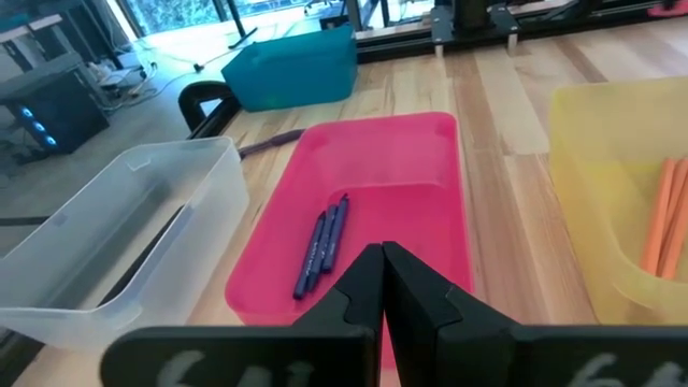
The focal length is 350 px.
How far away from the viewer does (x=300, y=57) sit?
46.4 centimetres

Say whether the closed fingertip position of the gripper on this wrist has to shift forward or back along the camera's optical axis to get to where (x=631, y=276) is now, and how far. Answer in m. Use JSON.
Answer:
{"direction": "forward", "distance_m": 0.042}

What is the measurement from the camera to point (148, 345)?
0.035 meters

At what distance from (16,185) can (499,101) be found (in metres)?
3.296

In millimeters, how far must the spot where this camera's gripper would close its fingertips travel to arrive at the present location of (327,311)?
48

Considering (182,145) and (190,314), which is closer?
(190,314)

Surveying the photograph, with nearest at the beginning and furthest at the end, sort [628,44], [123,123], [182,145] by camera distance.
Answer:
[182,145], [628,44], [123,123]

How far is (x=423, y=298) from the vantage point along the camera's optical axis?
0.069m

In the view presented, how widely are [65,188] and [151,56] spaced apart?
231.3 cm

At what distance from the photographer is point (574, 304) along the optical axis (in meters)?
0.209

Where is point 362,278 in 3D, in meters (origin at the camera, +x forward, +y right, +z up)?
(0.078, 0.003, -0.018)

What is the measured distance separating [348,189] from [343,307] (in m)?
0.268

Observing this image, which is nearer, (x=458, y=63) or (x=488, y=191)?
(x=488, y=191)

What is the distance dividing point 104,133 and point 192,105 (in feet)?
9.725

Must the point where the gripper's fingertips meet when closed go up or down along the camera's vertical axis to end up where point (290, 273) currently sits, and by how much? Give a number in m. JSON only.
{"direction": "down", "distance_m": 0.036}

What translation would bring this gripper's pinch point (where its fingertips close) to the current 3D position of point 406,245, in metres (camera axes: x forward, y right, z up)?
(0.161, 0.036, -0.019)

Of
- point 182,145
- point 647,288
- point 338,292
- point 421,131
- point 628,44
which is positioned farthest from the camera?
point 628,44

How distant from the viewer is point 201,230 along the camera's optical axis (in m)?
0.271

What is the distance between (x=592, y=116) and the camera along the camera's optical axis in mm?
275

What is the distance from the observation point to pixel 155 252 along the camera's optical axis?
0.223 m

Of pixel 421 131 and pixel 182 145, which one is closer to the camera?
pixel 421 131

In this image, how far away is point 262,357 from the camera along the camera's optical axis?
0.117 feet

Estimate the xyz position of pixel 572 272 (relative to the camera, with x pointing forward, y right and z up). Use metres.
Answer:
(0.225, 0.147, -0.049)

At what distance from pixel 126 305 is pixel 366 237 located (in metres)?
0.170

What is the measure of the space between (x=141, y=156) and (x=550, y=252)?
1.239ft

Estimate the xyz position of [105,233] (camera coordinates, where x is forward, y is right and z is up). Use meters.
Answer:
(0.319, -0.224, -0.034)

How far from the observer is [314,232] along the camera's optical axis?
290 millimetres
